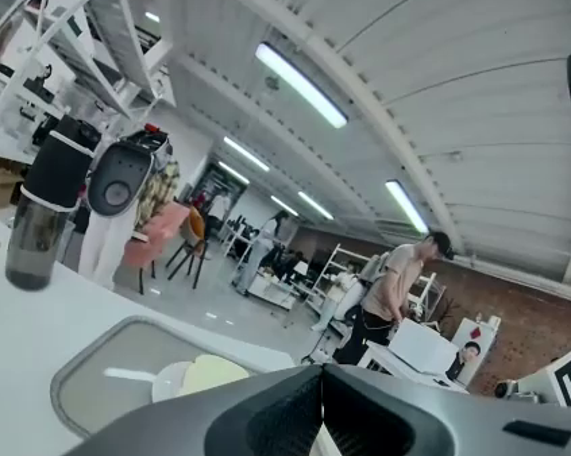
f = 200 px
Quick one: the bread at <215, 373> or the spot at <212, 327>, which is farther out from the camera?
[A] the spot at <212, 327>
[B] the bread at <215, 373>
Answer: [A] the spot at <212, 327>
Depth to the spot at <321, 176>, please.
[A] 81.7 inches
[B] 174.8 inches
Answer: [B] 174.8 inches
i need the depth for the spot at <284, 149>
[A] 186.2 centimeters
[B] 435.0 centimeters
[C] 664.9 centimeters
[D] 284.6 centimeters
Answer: [B] 435.0 centimeters
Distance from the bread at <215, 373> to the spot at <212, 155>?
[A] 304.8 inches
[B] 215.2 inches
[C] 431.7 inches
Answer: [B] 215.2 inches
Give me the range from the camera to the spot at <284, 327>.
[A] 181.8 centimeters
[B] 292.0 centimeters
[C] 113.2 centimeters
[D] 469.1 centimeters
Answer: [B] 292.0 centimeters
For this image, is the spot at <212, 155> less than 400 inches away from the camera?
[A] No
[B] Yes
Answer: [B] Yes
